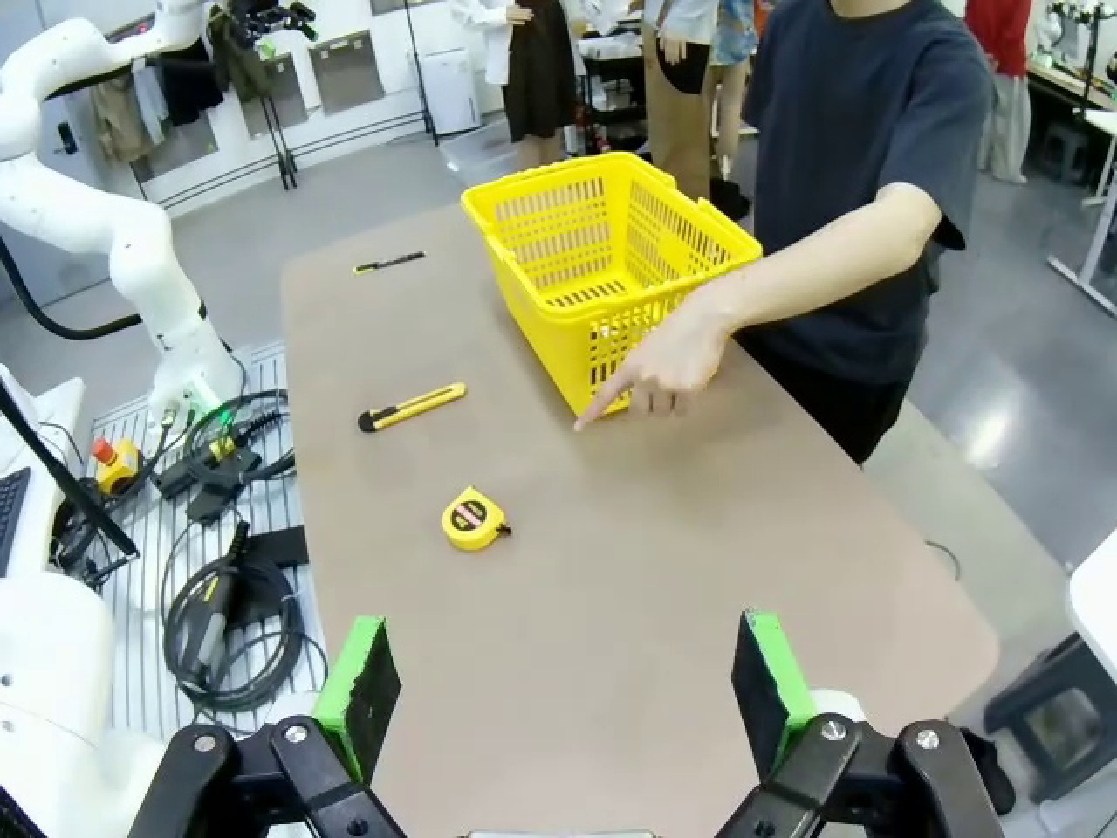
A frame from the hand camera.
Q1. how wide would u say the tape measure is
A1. Approximately 0.063 m.

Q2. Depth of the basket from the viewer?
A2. It's 0.614 m away.

